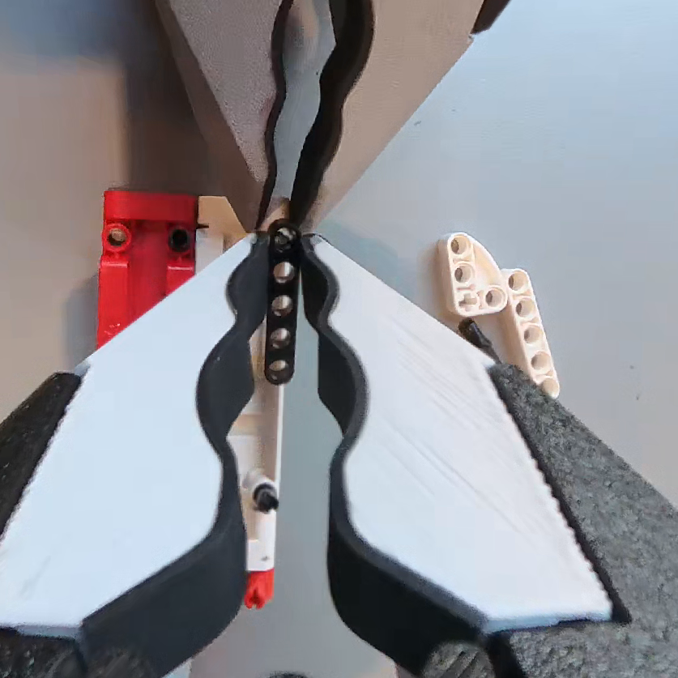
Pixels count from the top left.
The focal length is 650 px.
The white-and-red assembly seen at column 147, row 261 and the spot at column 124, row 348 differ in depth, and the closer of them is the spot at column 124, row 348.
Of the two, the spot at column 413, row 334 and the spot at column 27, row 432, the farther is the spot at column 413, row 334.
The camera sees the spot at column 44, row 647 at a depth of 2.4 in.
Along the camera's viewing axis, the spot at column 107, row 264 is 6.3 in out.
